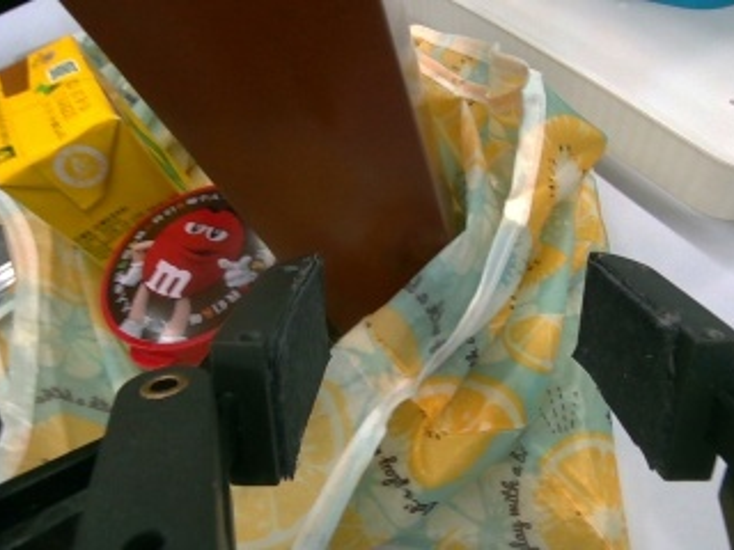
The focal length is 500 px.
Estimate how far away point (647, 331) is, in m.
0.080
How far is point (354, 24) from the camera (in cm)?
8.7
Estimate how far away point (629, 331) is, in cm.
8.5
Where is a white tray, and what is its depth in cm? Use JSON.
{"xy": [728, 95], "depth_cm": 25.4}
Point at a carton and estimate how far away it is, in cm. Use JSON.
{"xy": [81, 166], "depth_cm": 15.8}
